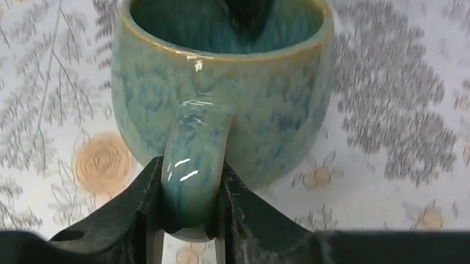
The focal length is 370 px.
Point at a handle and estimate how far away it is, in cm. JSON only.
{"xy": [193, 156], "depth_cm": 11.8}
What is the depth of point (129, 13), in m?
0.157
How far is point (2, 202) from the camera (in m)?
0.237
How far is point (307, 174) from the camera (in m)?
0.219
